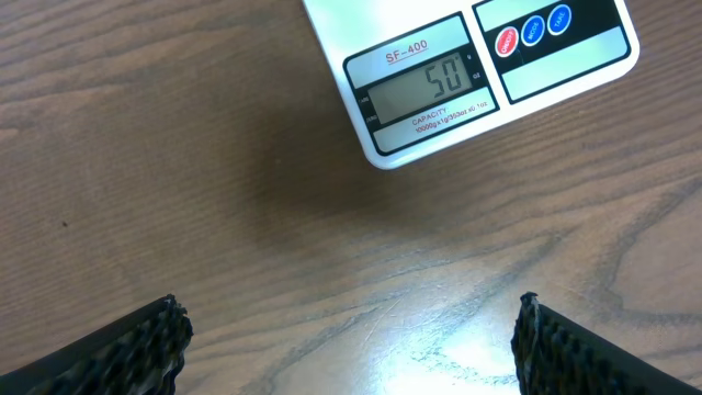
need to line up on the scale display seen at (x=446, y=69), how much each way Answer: 50 mm right / 51 mm up
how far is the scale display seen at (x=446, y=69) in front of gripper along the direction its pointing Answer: About 124 mm
